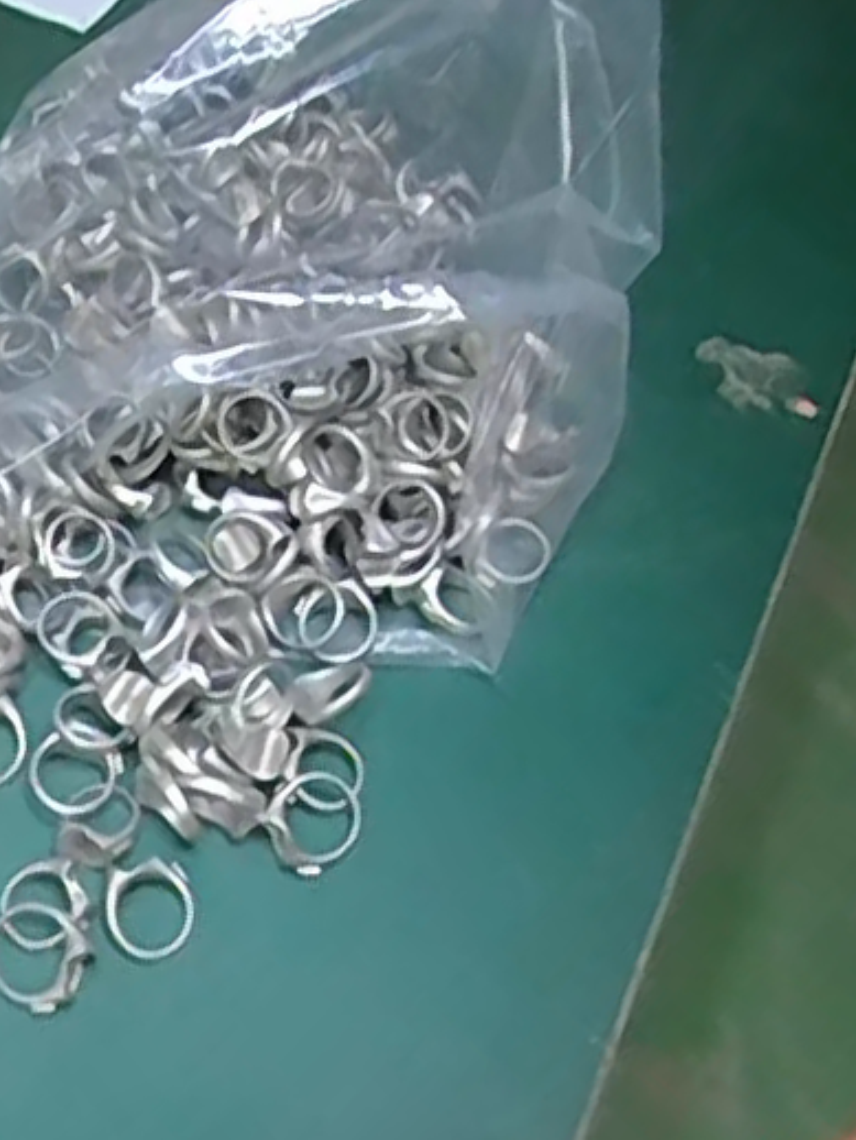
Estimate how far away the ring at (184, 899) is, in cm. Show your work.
Edge pixels: (151, 857), (151, 963)
Actual span ≈ 2.8 cm
Span in pixels = 963 - 857 = 106 px
Focal length ≈ 1350 px
Depth = focal length · actual span / span in pixels = 1350 · 2.8 / 106 = 35.7 cm
